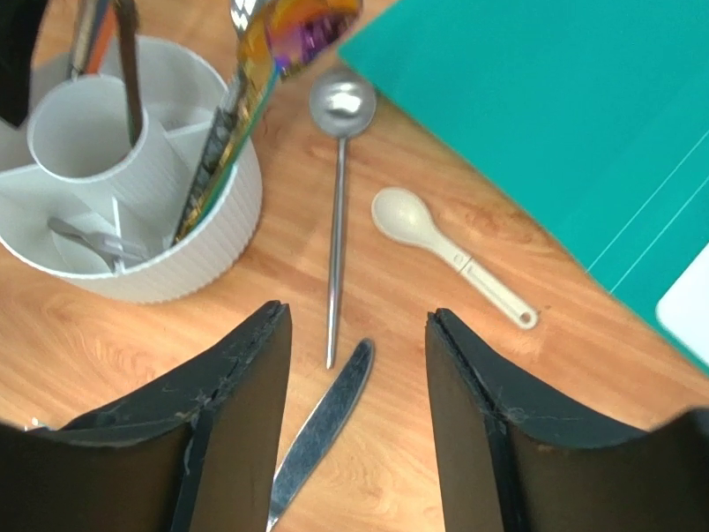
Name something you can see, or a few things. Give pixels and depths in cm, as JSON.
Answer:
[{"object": "silver spoon", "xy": [339, 197], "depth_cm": 39.9}, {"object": "knife", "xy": [326, 422], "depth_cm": 35.9}, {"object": "iridescent purple spoon", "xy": [313, 9], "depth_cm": 27.2}, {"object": "small white ceramic spoon", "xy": [438, 243], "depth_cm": 38.0}]

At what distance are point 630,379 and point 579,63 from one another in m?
0.230

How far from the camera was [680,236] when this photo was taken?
1.242ft

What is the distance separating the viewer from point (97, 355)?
382 millimetres

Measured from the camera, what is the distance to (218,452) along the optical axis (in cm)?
8.1

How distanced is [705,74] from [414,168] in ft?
0.743

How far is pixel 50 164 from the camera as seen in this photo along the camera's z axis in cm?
30.0

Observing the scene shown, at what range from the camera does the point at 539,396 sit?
8.7 cm

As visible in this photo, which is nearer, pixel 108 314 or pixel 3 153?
pixel 3 153

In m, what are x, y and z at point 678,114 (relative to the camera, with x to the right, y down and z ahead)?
(0.234, -0.109, 0.401)

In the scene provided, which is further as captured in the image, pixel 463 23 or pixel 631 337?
pixel 463 23

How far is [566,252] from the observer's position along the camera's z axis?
38.3 cm

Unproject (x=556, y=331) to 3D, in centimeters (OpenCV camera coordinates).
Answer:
(13.1, 4.2, 37.0)

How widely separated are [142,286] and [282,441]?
0.129 metres

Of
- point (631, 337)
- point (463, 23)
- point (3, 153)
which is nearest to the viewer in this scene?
point (3, 153)

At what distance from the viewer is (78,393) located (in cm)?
37.5

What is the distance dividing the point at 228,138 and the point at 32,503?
0.896 feet

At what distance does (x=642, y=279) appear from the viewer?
37.2 centimetres
